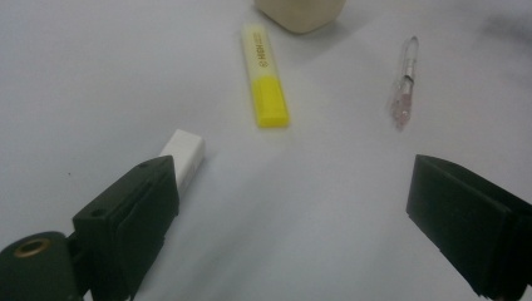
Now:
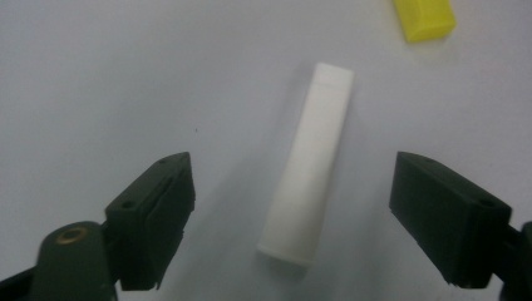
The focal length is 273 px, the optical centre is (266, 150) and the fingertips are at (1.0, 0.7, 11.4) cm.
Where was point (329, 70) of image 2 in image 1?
[183, 135]
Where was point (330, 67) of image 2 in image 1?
[185, 132]
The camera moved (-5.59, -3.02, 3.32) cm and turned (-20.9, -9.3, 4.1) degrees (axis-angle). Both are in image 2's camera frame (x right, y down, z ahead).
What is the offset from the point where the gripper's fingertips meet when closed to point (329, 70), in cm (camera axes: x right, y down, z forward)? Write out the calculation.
In image 1: (183, 135)
Lens distortion: small
Without the rotation = (183, 135) rotated by (20.9, 9.3, -4.1) degrees = (220, 36)
Disparity in x = 220 − 329 = -109 px
Pixels from centre = 220 − 266 = -46 px
Depth = (focal length × move right − pixels from centre × move ahead) / disparity = (273 × (-5.59) − (-46) × 3.32) / (-109) = (-1526.07 − (-152.72)) / (-109) = -1373.35 / (-109) = 12.6 cm
Right of the camera = (x − centre x) × depth / focal length = (329 − 266) × 12.6 / 273 = 2.9 cm
Down from the camera = (y − centre y) × depth / focal length = (70 − 150) × 12.6 / 273 = -3.7 cm
From the fingertips = (right, down, depth) − fingertips = (2.9, -3.7, 12.6) − (1.0, 0.7, 11.4) = (1.9, -4.4, 1.2) cm
Is that point where the fingertips would close? no
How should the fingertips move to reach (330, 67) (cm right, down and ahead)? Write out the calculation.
In image 1: (185, 132)
Lens distortion: small
Without the rotation = (185, 132) rotated by (20.9, 9.3, -4.1) degrees = (222, 32)
Disparity in x = 222 − 330 = -108 px
Pixels from centre = 222 − 266 = -44 px
Depth = (focal length × move right − pixels from centre × move ahead) / disparity = (273 × (-5.59) − (-44) × 3.32) / (-108) = (-1526.07 − (-146.08)) / (-108) = -1379.99 / (-108) = 12.8 cm
Right of the camera = (x − centre x) × depth / focal length = (330 − 266) × 12.8 / 273 = 3.0 cm
Down from the camera = (y − centre y) × depth / focal length = (67 − 150) × 12.8 / 273 = -3.9 cm
From the fingertips = (right, down, depth) − fingertips = (3.0, -3.9, 12.8) − (1.0, 0.7, 11.4) = (2.0, -4.6, 1.4) cm
Is that point where the fingertips would close? no
